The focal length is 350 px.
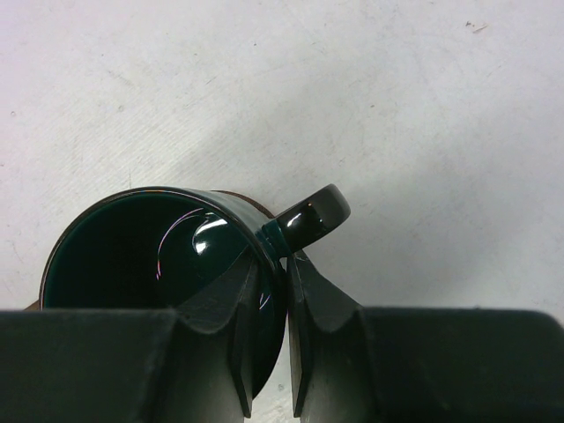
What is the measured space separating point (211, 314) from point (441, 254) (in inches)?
7.43

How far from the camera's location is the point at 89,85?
257 millimetres

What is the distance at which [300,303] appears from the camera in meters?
0.085

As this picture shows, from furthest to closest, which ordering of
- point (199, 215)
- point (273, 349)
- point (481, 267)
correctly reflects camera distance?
point (481, 267)
point (199, 215)
point (273, 349)

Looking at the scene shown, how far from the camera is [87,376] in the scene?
0.029 metres

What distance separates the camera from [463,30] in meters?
0.236

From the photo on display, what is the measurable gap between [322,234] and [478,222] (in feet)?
0.483

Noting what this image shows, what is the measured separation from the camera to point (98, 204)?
4.83 inches

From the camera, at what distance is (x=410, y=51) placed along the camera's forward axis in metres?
0.237

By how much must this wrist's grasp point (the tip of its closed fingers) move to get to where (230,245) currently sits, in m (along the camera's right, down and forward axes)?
(-0.023, 0.000, 0.035)

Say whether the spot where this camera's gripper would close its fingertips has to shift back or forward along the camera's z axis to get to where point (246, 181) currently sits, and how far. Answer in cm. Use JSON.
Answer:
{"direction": "forward", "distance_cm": 8.9}

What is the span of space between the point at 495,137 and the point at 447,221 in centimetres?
6.5

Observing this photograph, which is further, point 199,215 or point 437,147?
point 437,147

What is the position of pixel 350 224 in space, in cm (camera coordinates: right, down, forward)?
(4.6, 0.9, 22.9)

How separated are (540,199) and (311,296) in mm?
209

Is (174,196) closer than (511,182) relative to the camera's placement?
Yes

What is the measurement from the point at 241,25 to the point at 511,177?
213 mm

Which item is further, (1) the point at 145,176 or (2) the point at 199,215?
(1) the point at 145,176

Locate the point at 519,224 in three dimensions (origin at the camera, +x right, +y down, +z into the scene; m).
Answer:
(0.153, 0.009, 0.220)

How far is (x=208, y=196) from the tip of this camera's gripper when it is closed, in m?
0.041

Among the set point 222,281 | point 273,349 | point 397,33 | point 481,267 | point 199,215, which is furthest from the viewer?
point 397,33

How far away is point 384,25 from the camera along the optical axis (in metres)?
0.241

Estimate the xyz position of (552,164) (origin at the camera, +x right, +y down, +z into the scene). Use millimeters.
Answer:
(176, -30, 222)

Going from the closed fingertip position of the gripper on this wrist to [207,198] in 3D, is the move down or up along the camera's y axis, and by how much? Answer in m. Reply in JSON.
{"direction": "up", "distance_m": 0.023}

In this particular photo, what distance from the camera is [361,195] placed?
23.1 cm

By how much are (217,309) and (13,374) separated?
0.051 meters

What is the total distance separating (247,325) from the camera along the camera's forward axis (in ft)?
0.275
